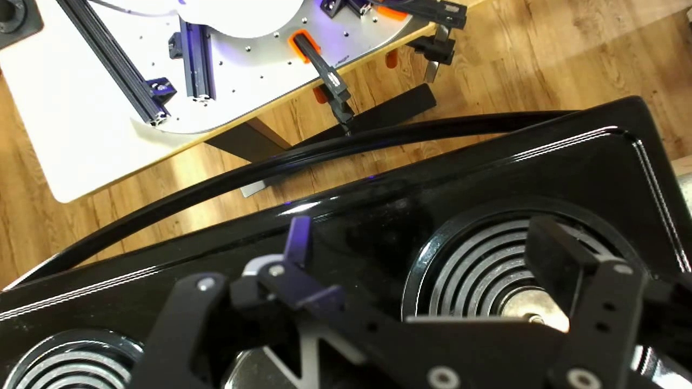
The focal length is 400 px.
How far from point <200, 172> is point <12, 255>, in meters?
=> about 0.716 m
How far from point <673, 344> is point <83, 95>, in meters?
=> about 0.627 m
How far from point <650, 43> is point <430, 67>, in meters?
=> about 1.072 m
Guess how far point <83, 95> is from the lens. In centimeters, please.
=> about 52.3 cm
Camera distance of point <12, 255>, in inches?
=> about 53.6 in
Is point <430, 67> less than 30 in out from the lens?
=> yep
